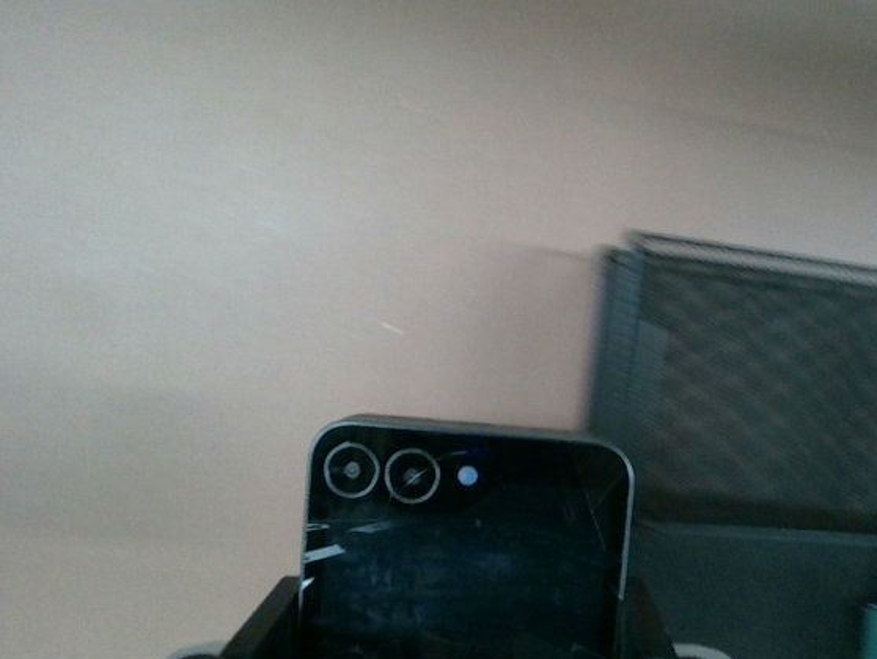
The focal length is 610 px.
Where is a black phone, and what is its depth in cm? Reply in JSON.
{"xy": [466, 546], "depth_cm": 13.5}
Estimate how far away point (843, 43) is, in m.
0.41
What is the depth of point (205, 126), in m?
0.37
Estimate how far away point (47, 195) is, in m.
0.36
